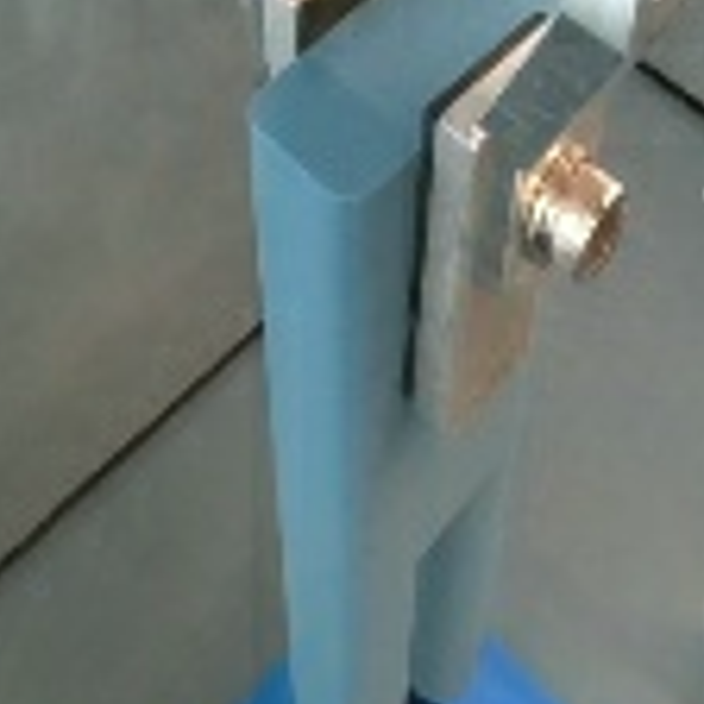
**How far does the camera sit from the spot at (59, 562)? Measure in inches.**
17.6 in

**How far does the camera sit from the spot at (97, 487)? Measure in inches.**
18.5 in

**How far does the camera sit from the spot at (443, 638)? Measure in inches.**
9.0 in

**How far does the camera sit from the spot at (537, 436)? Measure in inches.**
19.3 in

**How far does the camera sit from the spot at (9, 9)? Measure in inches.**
17.7 in

